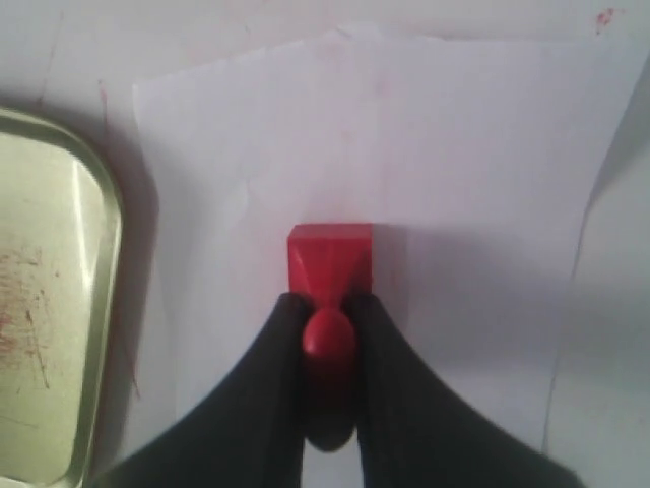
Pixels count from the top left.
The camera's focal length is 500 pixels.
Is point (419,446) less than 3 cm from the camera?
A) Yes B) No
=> B
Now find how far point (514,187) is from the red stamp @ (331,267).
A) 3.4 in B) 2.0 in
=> B
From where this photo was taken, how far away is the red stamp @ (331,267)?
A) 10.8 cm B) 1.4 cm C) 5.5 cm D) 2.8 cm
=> A
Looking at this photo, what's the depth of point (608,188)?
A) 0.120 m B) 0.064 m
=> A
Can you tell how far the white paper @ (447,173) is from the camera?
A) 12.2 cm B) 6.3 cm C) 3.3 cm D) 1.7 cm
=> A
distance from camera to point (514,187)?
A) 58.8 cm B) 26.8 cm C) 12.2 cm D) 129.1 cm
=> C
